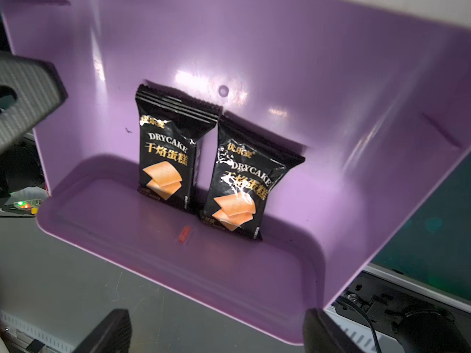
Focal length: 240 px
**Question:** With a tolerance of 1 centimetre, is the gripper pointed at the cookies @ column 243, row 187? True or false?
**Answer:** false

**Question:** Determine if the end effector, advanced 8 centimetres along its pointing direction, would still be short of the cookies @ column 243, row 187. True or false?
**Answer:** true

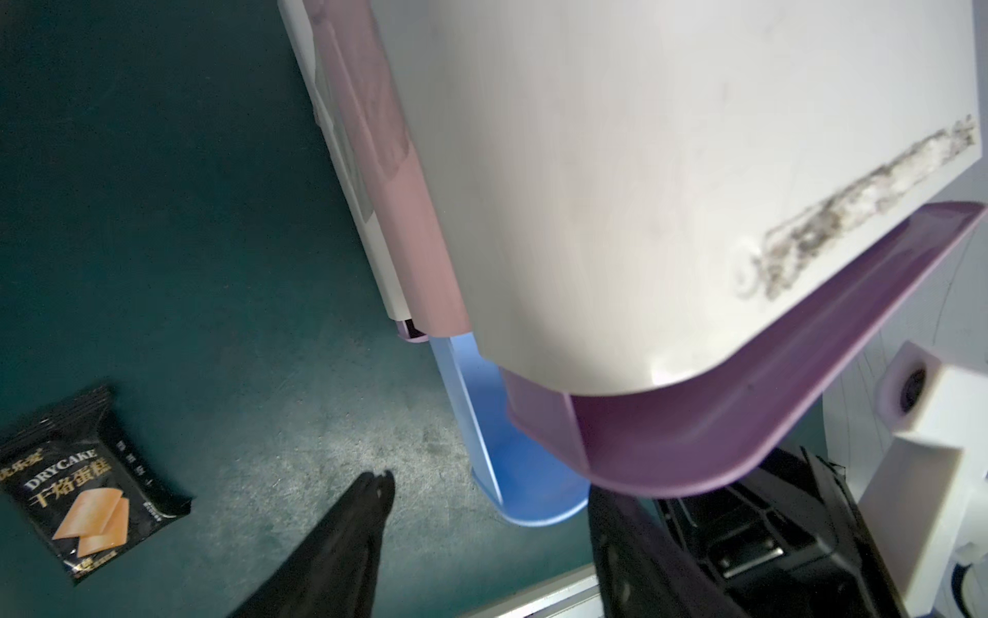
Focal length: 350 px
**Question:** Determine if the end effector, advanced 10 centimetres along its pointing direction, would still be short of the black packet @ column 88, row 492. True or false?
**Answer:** false

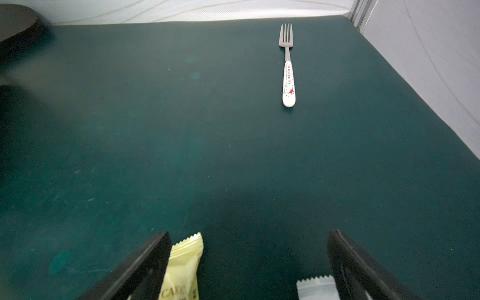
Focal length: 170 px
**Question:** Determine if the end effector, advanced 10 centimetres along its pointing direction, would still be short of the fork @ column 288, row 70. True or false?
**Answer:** true

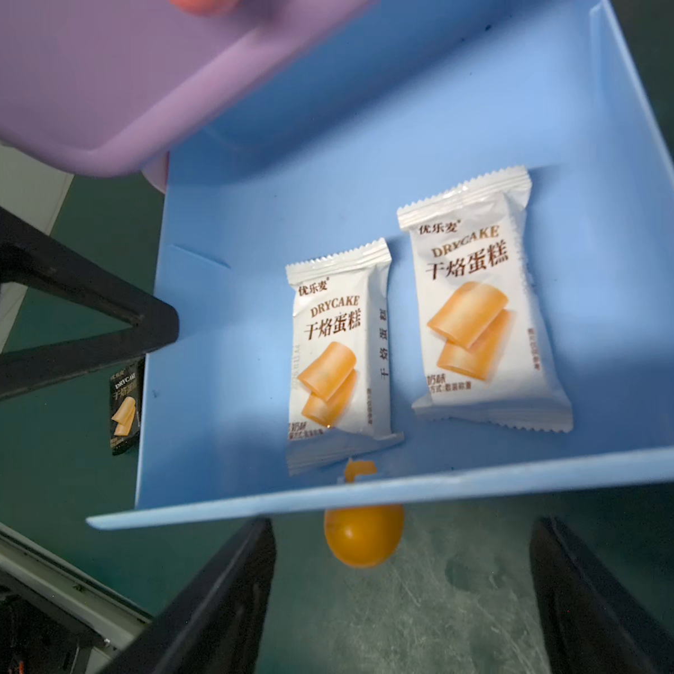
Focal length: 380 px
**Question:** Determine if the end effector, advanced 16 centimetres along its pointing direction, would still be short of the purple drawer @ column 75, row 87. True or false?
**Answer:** false

